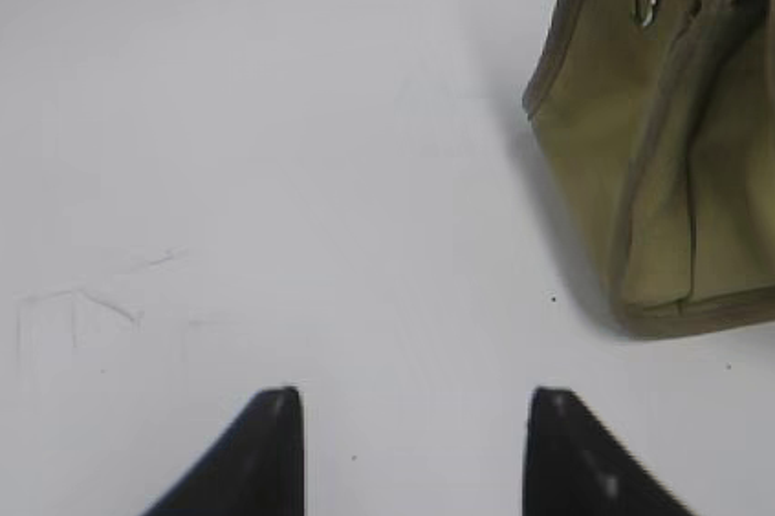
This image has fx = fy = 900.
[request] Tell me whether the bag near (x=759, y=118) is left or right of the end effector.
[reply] Right.
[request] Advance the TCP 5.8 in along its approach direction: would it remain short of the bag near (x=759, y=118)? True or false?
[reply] True.
